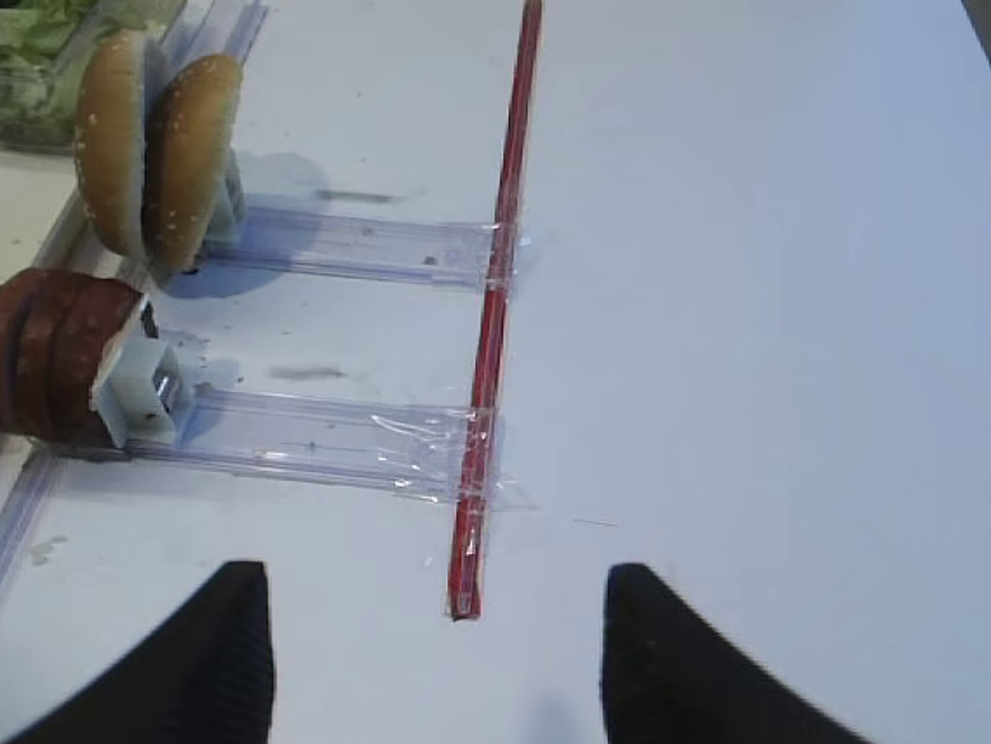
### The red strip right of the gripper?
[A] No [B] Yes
B

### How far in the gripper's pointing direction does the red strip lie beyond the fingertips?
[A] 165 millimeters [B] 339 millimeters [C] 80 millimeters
A

